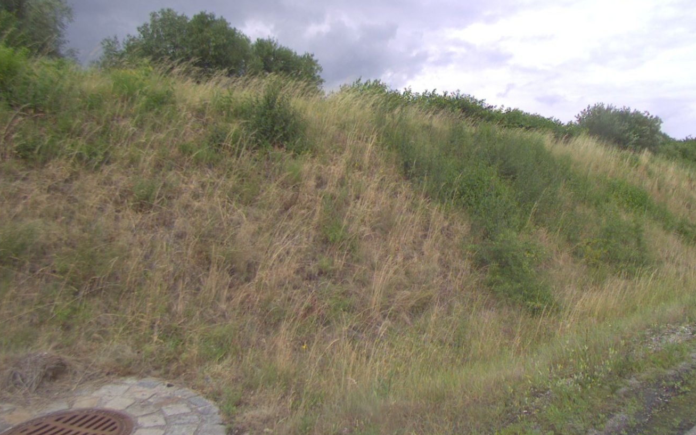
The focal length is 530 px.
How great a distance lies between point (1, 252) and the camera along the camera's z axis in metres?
5.58

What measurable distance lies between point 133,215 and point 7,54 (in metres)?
3.29

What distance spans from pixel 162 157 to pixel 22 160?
1.75 metres

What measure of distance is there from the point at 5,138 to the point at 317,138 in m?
4.97

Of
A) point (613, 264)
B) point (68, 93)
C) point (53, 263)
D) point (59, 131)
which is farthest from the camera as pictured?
point (613, 264)

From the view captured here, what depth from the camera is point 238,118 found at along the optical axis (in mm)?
9680

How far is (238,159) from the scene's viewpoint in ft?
29.8

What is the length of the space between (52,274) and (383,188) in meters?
5.91

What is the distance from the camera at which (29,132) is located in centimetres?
735

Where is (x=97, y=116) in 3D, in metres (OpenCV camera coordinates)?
(-3.75, -1.47, 8.32)

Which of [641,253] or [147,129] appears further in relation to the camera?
[641,253]

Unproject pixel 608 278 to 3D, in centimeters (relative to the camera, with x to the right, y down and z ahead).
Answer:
(549, 124, 1073)

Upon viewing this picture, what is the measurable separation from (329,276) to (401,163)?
4604 mm

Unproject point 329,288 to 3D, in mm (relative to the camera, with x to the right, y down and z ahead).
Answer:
(-232, 909, 7138)

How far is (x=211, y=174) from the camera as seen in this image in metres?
8.29

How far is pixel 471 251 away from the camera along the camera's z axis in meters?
9.24

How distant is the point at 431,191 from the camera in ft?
35.3

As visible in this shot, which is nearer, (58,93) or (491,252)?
(58,93)

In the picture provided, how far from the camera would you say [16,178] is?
671 centimetres

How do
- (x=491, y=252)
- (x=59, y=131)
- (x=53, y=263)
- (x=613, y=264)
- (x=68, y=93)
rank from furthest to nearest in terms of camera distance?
(x=613, y=264) > (x=491, y=252) > (x=68, y=93) > (x=59, y=131) > (x=53, y=263)

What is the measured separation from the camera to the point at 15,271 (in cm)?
547

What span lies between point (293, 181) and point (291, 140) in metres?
1.35
